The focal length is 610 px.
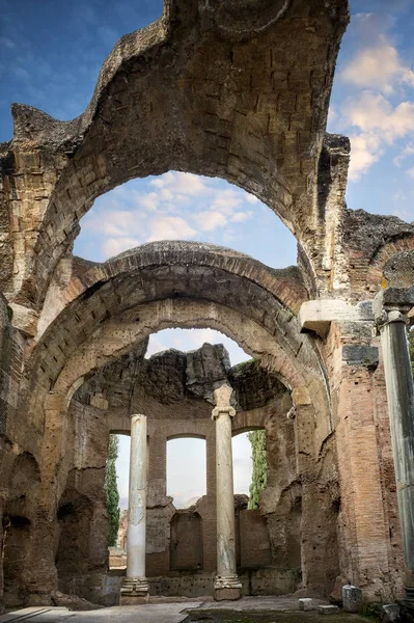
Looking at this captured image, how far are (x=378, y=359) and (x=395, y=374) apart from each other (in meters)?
1.89

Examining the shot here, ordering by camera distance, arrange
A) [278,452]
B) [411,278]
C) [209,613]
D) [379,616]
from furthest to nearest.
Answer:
1. [278,452]
2. [411,278]
3. [209,613]
4. [379,616]

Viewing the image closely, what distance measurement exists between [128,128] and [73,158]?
3.38 ft

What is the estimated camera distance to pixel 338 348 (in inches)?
385

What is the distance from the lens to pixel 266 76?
373 inches

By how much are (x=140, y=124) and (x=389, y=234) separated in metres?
4.60

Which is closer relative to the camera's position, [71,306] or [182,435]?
[71,306]

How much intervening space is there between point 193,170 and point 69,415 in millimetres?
7391

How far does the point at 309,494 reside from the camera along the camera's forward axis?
1184cm

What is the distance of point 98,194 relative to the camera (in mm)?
10961

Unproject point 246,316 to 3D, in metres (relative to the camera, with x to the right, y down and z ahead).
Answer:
(0.84, 0.10, 13.06)

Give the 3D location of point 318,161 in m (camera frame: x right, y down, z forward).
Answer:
(1.87, -2.52, 10.27)

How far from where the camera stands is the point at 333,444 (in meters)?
10.7

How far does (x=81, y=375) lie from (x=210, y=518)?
7.17 metres

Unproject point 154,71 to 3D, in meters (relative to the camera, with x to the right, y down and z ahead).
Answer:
(-0.81, -3.66, 9.30)

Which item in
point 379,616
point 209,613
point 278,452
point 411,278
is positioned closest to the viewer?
point 379,616

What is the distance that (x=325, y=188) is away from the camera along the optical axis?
10438 millimetres

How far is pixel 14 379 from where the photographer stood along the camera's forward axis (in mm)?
9969

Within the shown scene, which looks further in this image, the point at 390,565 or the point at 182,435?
the point at 182,435

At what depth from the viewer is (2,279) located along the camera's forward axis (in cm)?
1007

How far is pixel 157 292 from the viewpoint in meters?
12.8

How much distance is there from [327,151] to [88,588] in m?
11.9

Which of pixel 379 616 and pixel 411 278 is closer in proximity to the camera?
pixel 379 616
